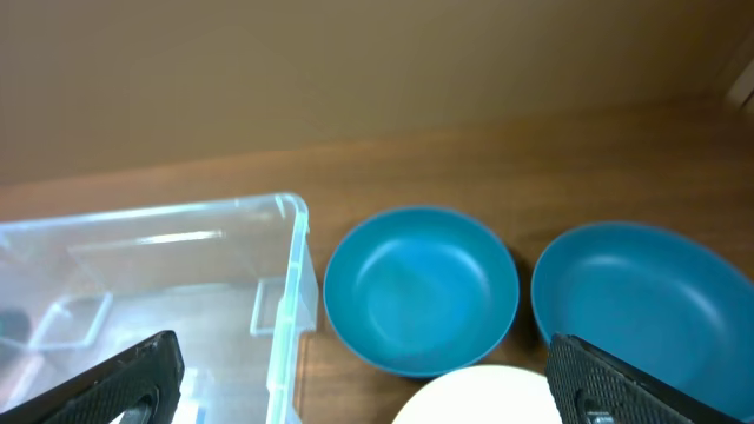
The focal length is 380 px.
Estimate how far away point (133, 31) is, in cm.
48.9
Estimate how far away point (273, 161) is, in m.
0.633
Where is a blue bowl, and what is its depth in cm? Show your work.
Pixel: (420, 296)
Endpoints: (332, 320), (511, 260)
Size in the image = √((511 - 332)² + (320 - 260)²) = 189 px
Physical size ≈ 19.7 cm
Distance from the camera = focal length × physical size / size in the image = 380 × 19.7 / 189 = 39.6 cm
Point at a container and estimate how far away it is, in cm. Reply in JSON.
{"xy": [194, 270], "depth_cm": 45.5}
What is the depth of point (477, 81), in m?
0.578
